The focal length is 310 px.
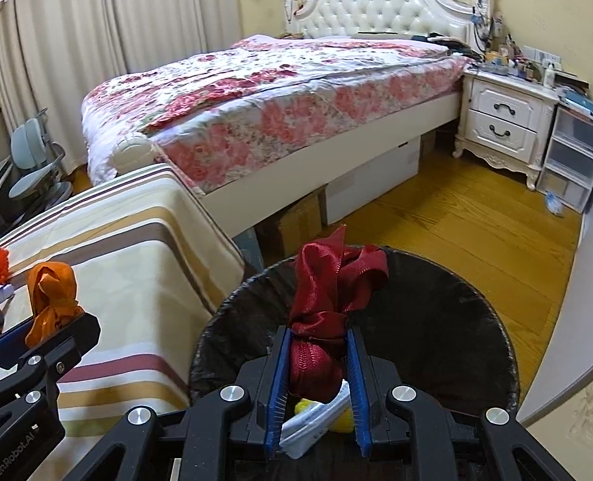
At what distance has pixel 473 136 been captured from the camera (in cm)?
143.1

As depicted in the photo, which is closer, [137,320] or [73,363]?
[73,363]

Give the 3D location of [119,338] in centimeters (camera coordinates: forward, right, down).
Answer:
(18.1, -12.6, 6.6)

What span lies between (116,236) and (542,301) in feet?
3.874

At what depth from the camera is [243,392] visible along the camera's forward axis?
0.250 ft

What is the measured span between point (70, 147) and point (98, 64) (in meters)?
0.778

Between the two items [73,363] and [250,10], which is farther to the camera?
[250,10]

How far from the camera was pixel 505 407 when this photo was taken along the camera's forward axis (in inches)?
6.46

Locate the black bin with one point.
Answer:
[468, 337]

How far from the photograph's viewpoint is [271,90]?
2.494 ft

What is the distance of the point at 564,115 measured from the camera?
98.0cm

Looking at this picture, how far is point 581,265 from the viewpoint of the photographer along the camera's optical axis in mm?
733

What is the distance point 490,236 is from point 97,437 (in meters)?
1.332

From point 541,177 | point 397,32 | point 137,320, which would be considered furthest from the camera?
point 397,32

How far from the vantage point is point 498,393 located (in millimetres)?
183

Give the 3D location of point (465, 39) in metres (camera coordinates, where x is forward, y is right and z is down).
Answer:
(1.398, 1.013, -1.293)

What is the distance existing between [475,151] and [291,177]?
120.6cm

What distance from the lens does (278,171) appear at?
0.874 metres
